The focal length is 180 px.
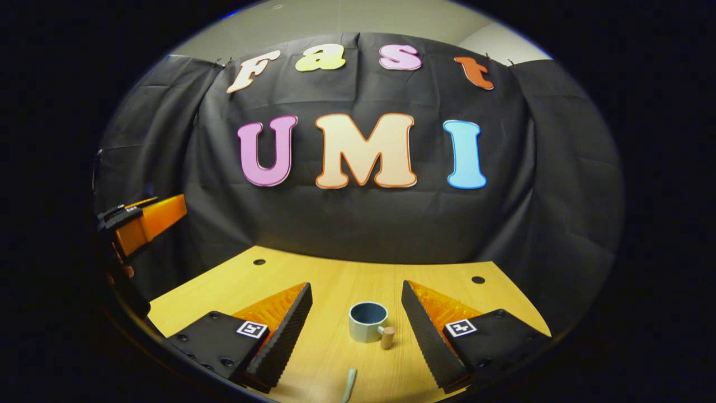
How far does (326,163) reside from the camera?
0.635 meters

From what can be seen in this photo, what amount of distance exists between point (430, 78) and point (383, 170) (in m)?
0.517

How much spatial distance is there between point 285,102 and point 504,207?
1012 millimetres

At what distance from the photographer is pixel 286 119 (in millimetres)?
572

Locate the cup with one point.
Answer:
(367, 321)

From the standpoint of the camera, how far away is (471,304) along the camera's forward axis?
1.199 ft

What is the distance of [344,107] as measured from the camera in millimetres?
582

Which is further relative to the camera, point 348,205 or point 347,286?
point 348,205

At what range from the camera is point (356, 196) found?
65.1 centimetres

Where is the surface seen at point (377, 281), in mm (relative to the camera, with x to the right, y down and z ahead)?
(62, 289, 555)

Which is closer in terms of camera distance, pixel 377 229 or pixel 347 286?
pixel 347 286

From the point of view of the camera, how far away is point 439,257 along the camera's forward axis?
2.130ft

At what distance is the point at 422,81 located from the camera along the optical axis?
53.0 centimetres

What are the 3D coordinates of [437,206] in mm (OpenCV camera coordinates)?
(289, 3, 615)

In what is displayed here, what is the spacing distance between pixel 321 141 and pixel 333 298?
60.2 centimetres

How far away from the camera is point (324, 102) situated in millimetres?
574

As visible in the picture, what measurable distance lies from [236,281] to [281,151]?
0.570 m

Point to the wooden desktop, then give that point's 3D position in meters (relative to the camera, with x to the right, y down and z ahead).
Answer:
(335, 280), at (-0.079, 0.287, 0.565)

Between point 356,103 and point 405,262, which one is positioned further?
point 405,262
